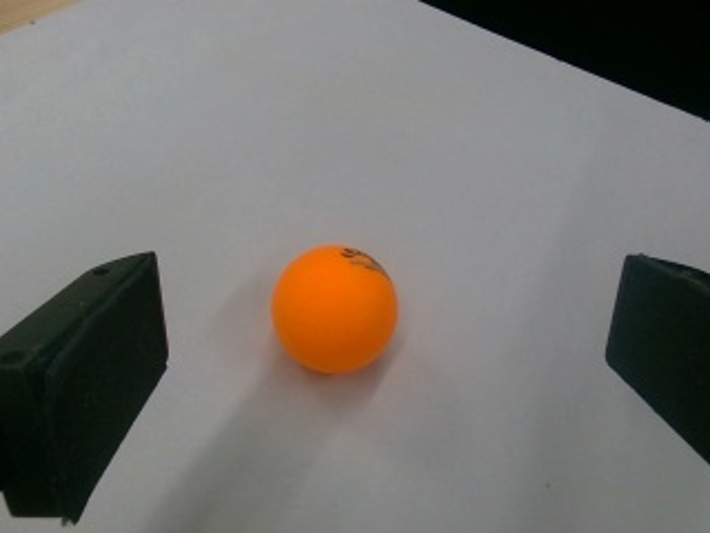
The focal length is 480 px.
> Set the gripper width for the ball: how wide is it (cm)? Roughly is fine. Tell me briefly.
Probably around 4 cm.
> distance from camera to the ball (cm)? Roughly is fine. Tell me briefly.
Approximately 14 cm.
